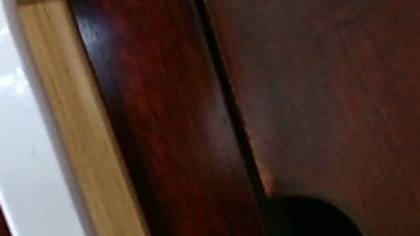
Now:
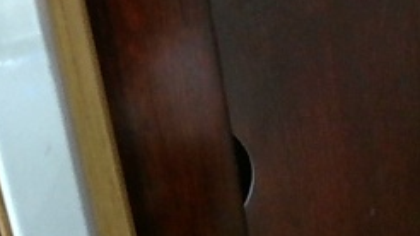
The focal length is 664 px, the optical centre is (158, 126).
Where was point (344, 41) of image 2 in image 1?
out of view
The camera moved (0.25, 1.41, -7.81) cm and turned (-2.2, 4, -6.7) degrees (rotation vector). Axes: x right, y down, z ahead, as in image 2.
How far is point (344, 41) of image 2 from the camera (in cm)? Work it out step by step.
In image 1: out of view, so can't triangulate
Depth ≈ 23.5 cm
